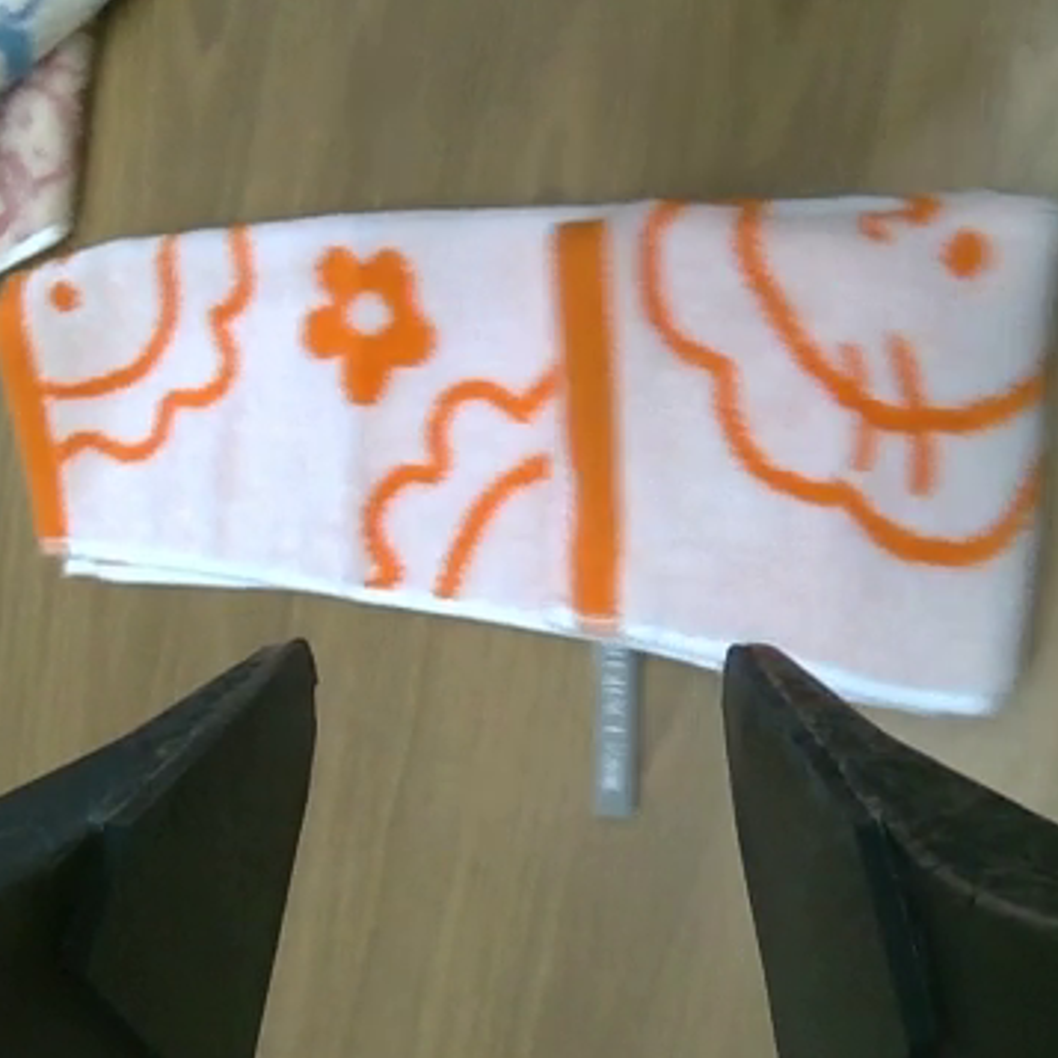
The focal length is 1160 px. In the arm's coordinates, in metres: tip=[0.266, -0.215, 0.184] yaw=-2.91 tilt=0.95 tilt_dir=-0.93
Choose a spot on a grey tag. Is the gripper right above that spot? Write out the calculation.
Grey tag: at (617, 668)
Going straight down, the gripper lands at: (841, 576)
Gap right in the picture ~ -0.071 m
Gap up in the picture ~ -0.031 m
Picture right, in the arm's axes = (cos(yaw), sin(yaw)) = (cos(-2.91), sin(-2.91)) = (-0.973, -0.230)
Picture up, in the arm's axes = (-sin(yaw), cos(yaw)) = (0.230, -0.973)
Move = gap right * picture right + gap up * picture up = -0.071 * (-0.973, -0.230) + (-0.031) * (0.230, -0.973) = (0.062, 0.046) m
Goal = tip + move = (0.266, -0.215) + (0.062, 0.046) = (0.328, -0.169) m
Distance to move = sqrt(0.062**2 + 0.046**2) = 0.077 m
Lined up (within 0.02 m)? 0.077 >= 0.02, so no
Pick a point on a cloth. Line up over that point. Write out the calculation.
Cloth: at (656, 428)
Going straight down, the gripper lands at: (841, 576)
Gap right in the picture ~ -0.051 m
Gap up in the picture ~ 0.038 m
Picture right, in the arm's axes = (cos(yaw), sin(yaw)) = (cos(-2.91), sin(-2.91)) = (-0.973, -0.230)
Picture up, in the arm's axes = (-sin(yaw), cos(yaw)) = (0.230, -0.973)
Move = gap right * picture right + gap up * picture up = -0.051 * (-0.973, -0.230) + 0.038 * (0.230, -0.973) = (0.058, -0.025) m
Goal = tip + move = (0.266, -0.215) + (0.058, -0.025) = (0.324, -0.240) m
Distance to move = sqrt(0.058**2 + (-0.025)**2) = 0.063 m
Lined up before moving (within 0.02 m)? 0.063 >= 0.02, so no
